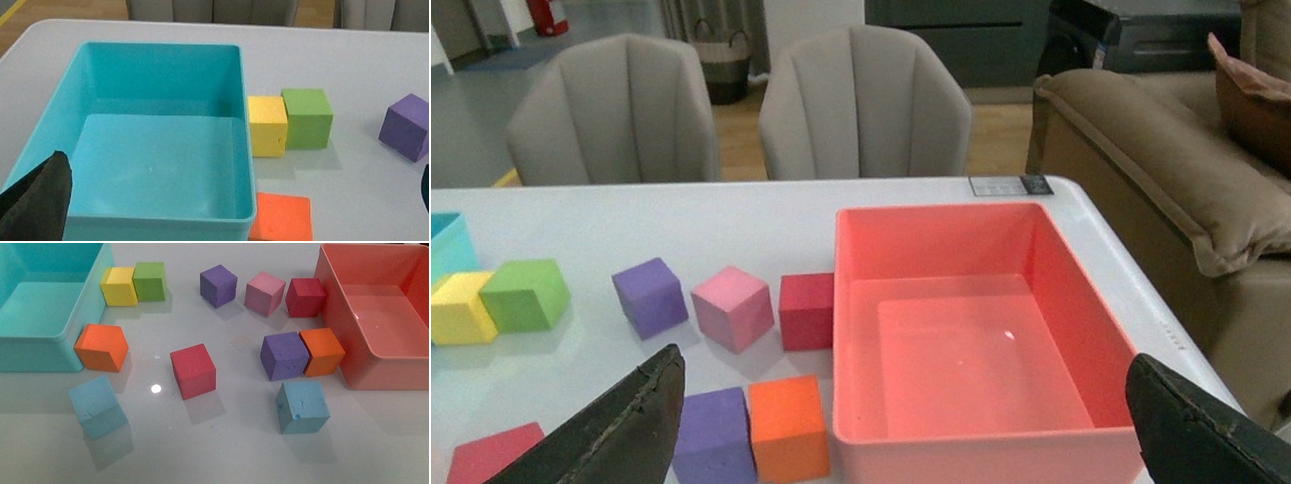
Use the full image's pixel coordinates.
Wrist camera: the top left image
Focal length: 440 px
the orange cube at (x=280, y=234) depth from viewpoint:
42 centimeters
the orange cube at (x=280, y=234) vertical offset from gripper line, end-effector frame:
down 27 centimeters
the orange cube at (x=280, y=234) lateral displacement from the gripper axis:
right 6 centimeters
